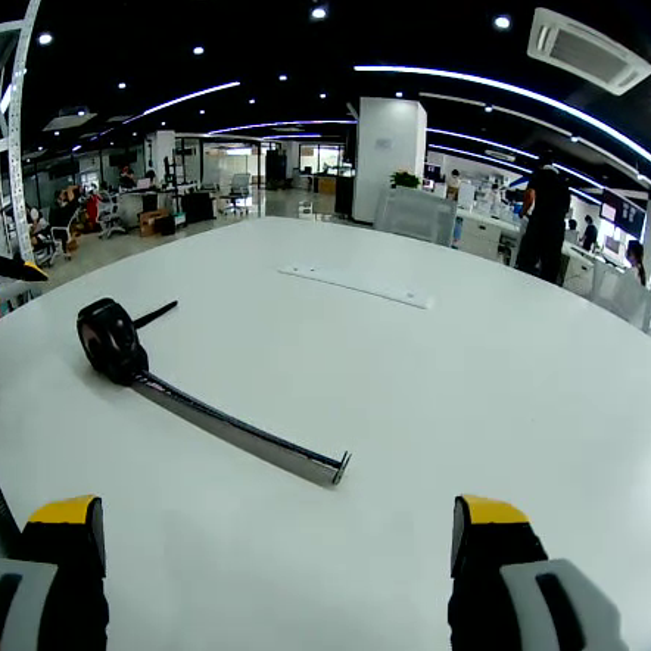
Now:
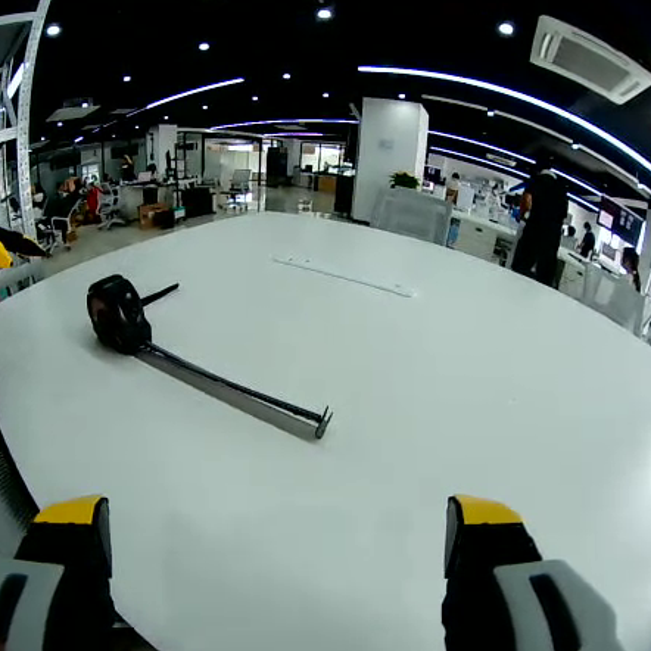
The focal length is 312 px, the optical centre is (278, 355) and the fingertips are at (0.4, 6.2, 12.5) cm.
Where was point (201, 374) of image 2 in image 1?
[199, 409]
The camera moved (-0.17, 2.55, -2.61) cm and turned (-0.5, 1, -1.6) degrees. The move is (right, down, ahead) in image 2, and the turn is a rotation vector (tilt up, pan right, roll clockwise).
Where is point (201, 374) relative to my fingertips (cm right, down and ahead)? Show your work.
Match in image 1: (199, 409)
Lens distortion: small
Corrected for the turn = (199, 409) rotated by (0.5, -1, 1.6) degrees = (192, 404)
Disparity in y = 404 - 374 = 30 px
Pixels from centre = 404 - 355 = 49 px
Depth = (focal length * move down - pixels from centre * move ahead) / disparity = (312 * 2.55 - 49 * (-2.61)) / 30 = (795.6 - (-127.89)) / 30 = 923.49 / 30 = 30.8 cm
Right of the camera ~ -7.8 cm
Down from the camera ~ 2.0 cm
From the fingertips = (right, down, depth) - fingertips = (-7.8, 2.0, 30.8) - (0.4, 6.2, 12.5) = (-8.2, -4.2, 18.3) cm
Between the fingers? no
